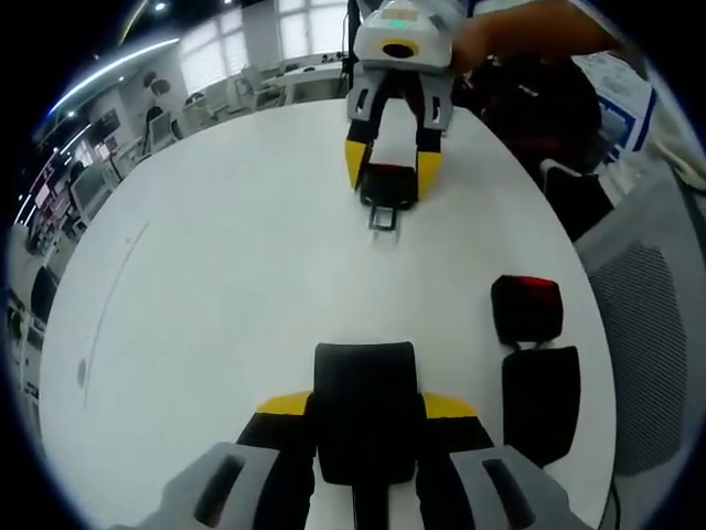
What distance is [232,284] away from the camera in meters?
0.17

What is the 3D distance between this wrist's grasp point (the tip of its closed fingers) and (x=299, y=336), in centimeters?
6.0

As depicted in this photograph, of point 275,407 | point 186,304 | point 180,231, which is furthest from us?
point 180,231

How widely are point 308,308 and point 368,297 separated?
0.04 m

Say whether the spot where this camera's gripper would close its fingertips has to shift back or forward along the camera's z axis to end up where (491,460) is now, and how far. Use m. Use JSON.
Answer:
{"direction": "back", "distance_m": 0.068}

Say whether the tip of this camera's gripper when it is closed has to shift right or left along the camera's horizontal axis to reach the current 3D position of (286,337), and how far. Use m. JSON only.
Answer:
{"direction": "left", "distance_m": 0.055}

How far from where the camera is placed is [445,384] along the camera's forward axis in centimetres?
12.7

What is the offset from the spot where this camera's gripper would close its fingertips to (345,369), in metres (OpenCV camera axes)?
(-0.011, -0.019, -0.014)

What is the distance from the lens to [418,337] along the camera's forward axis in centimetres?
14.4

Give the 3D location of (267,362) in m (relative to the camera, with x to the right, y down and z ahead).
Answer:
(-0.062, 0.052, 0.137)

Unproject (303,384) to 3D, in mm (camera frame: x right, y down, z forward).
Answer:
(-36, 63, 130)

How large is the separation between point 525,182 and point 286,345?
0.34 m

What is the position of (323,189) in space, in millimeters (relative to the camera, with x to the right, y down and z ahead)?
(-41, -98, 230)

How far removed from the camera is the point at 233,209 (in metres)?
0.22

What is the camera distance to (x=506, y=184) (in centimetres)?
23.7

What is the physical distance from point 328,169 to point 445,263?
6.95 inches

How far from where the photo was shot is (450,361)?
0.14 metres

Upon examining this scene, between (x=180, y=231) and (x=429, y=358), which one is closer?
(x=429, y=358)

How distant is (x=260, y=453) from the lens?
55 millimetres

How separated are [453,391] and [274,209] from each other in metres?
0.22

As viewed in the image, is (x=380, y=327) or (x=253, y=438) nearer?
(x=253, y=438)

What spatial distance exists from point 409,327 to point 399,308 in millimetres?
15

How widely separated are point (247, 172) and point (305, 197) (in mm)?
124

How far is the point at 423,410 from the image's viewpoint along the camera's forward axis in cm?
8.8

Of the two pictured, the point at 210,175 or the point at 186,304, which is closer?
the point at 186,304

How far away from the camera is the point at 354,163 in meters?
0.20

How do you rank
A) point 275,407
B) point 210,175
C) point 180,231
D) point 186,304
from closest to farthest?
point 275,407
point 186,304
point 180,231
point 210,175
